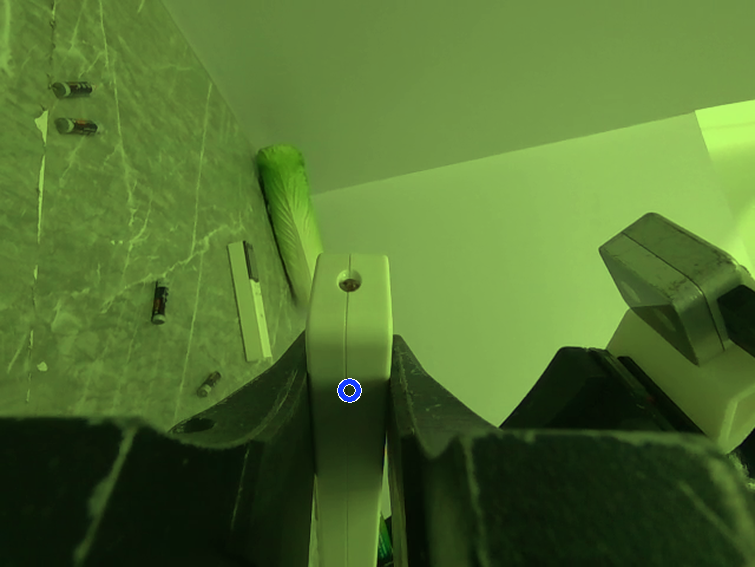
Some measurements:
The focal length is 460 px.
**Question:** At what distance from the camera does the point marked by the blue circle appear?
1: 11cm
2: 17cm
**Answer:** 1

